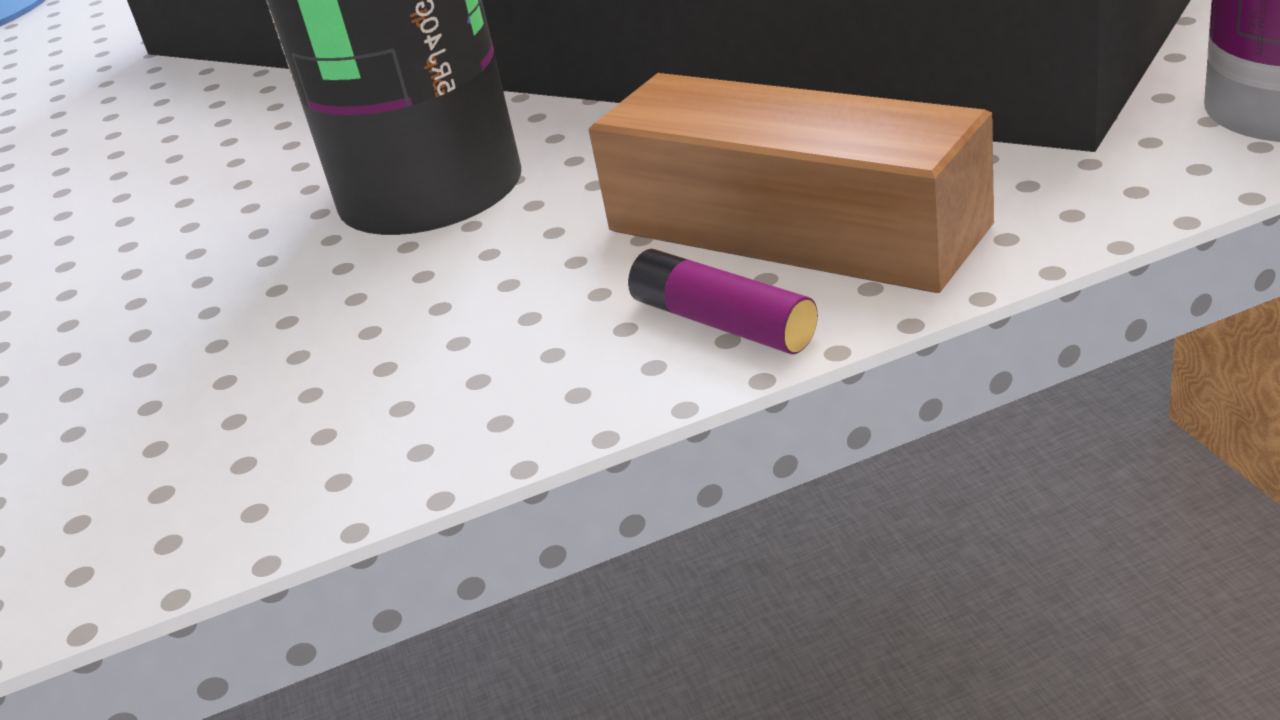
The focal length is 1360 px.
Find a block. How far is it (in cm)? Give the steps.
Location: (800, 177)
Edges: (595, 160), (993, 204)
Span in the image = sqrt((993 - 595)^2 + (204 - 160)^2) = 400 px
Actual span ≈ 10.7 cm
Depth = focal length * actual span / span in the image = 1360 * 10.7 / 400 = 36.4 cm
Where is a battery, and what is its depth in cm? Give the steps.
Location: (724, 300)
Edges: (713, 327), (731, 273)
Span in the image = sqrt((731 - 713)^2 + (327 - 273)^2) = 57 px
Actual span ≈ 1.4 cm
Depth = focal length * actual span / span in the image = 1360 * 1.4 / 57 = 33.4 cm
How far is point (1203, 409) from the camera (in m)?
1.401
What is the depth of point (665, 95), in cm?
37.8
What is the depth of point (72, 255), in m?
0.437
